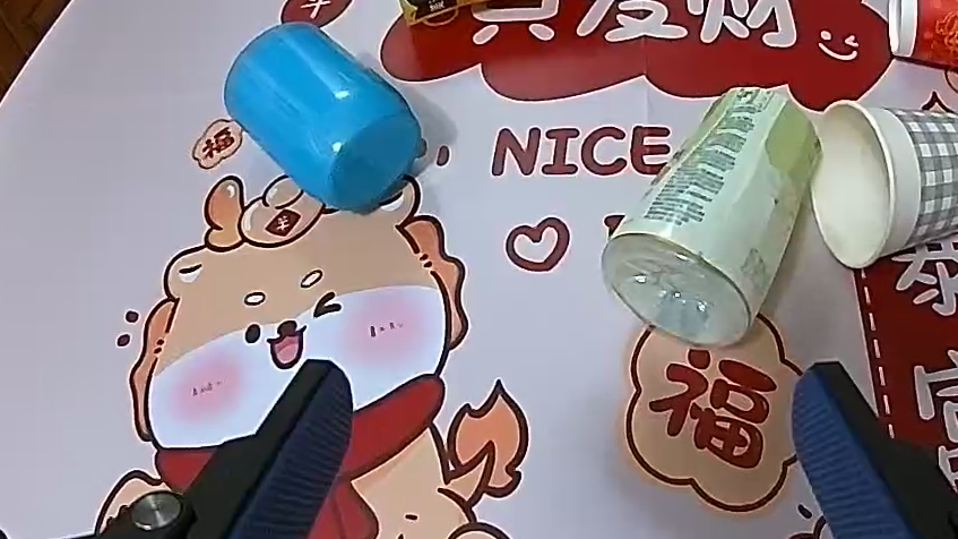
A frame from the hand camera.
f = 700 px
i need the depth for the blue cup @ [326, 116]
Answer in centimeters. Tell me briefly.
The blue cup @ [326, 116] appears at a camera distance of 31.5 centimeters.
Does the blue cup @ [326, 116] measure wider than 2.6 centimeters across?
yes
